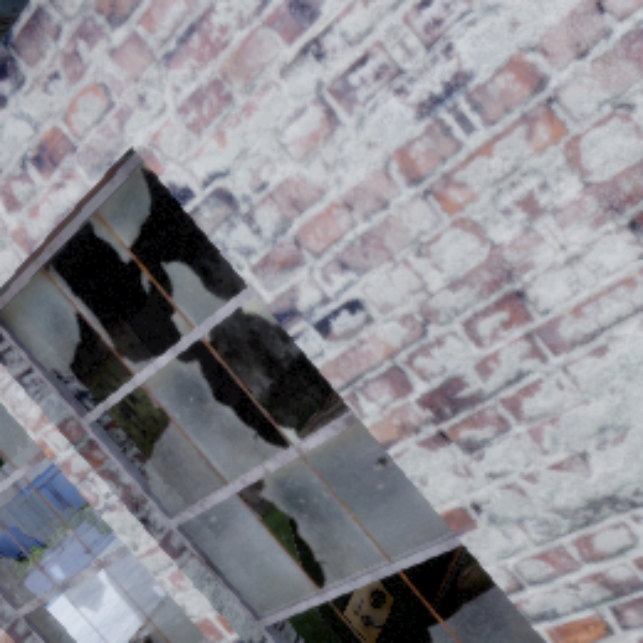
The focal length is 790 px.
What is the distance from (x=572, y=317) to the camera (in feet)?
9.54

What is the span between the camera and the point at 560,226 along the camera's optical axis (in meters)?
2.75

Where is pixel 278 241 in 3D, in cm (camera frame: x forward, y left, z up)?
(335, 17, 35)

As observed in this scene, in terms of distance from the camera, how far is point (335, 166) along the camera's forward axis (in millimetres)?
3054

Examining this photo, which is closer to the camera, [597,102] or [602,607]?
[597,102]

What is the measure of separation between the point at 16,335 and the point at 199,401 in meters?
4.07

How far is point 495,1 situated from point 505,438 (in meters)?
1.77

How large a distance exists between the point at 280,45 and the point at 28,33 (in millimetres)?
1228

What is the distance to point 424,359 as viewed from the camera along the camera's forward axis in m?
3.31

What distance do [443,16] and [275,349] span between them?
1624cm

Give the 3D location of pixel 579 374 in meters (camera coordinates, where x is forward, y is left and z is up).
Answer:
(3.01, -1.00, -0.19)

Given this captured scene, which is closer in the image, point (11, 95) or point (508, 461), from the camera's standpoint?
point (508, 461)

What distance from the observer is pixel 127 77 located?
3.30 m

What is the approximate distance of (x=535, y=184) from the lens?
2718mm

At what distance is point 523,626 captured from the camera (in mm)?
6305

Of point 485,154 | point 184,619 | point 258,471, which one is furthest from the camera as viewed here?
point 184,619

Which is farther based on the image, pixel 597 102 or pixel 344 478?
pixel 344 478

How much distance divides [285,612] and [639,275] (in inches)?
117

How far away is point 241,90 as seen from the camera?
3078 millimetres

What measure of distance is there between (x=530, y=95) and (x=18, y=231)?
2.64 metres

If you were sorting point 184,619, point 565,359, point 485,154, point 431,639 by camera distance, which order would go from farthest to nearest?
point 184,619 → point 431,639 → point 565,359 → point 485,154

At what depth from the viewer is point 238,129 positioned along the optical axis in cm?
317

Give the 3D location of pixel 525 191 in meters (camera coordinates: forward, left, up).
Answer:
(2.75, -0.74, 0.47)
